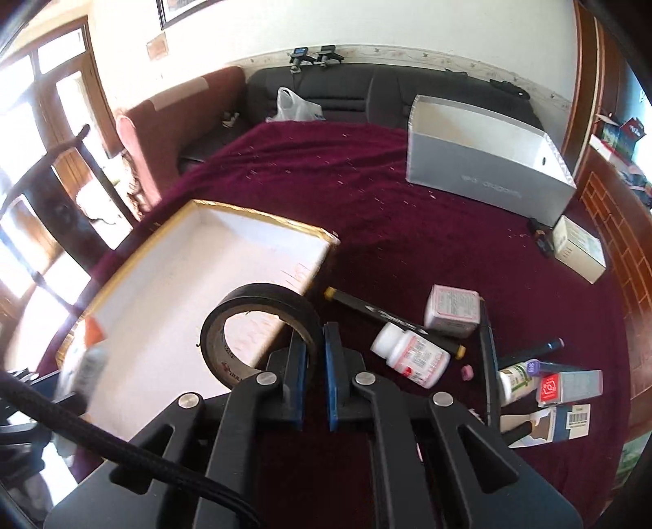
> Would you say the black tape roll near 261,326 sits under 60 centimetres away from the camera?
yes
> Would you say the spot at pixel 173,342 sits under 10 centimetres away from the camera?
no
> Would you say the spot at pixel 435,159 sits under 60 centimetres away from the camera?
yes
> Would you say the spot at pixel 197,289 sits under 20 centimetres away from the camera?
no
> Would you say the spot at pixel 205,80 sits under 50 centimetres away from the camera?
no
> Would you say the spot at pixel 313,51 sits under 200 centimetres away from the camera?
yes
